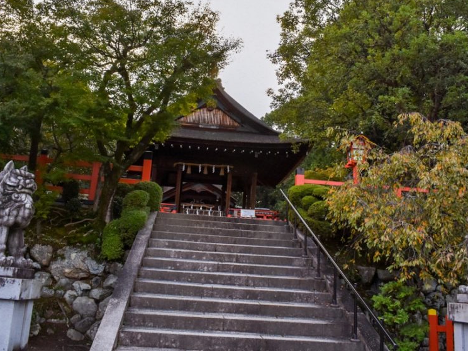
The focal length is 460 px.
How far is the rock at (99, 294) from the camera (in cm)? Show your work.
Edge pixels: (90, 291), (108, 295)
Real size ~ 34.0 cm
Apparent size = sqrt((108 - 90)**2 + (295 - 291)**2) = 18 px
Depth = focal length * real size / apparent size = 460 * 34.0 / 18 = 868.9 cm
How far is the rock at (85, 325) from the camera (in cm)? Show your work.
Edge pixels: (77, 330), (91, 317)
Real size ~ 33.4 cm
Apparent size = sqrt((91 - 77)**2 + (330 - 317)**2) = 19 px
Depth = focal length * real size / apparent size = 460 * 33.4 / 19 = 808.6 cm
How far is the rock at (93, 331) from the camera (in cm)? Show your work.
Edge pixels: (99, 319), (91, 341)
Real size ~ 39.7 cm
Apparent size = sqrt((99 - 91)**2 + (341 - 319)**2) = 23 px
Depth = focal length * real size / apparent size = 460 * 39.7 / 23 = 794.0 cm
